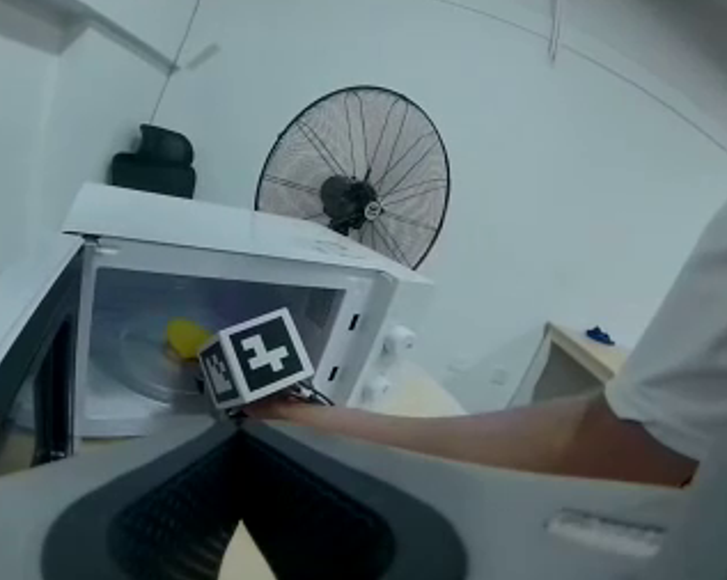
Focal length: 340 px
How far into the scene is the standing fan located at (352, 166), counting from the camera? Approximately 47.1 inches.
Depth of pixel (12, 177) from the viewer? Approximately 26.9 inches.
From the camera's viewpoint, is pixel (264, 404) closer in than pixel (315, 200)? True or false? True.
